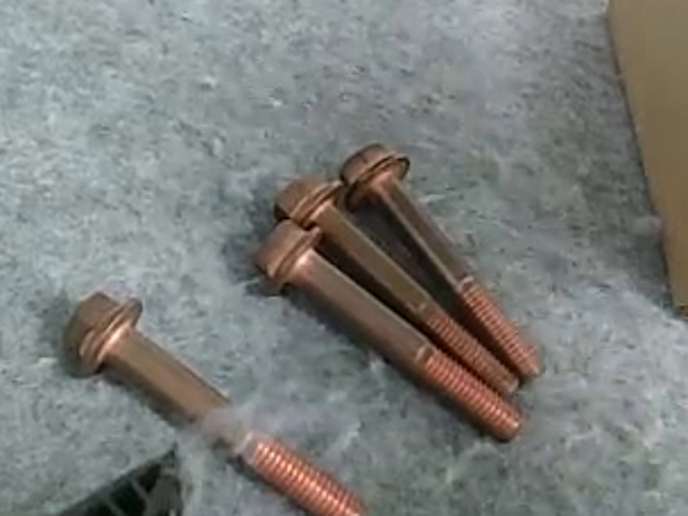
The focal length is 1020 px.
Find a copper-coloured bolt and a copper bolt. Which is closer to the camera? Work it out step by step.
Copper-coloured bolt: at (102, 340), depth ~ 22.1 cm
Copper bolt: at (288, 261), depth ~ 24.7 cm
Depths: 22.1 < 24.7
Answer: copper-coloured bolt
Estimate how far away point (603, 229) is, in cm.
30.2
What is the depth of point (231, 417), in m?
0.228
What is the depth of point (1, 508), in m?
0.202
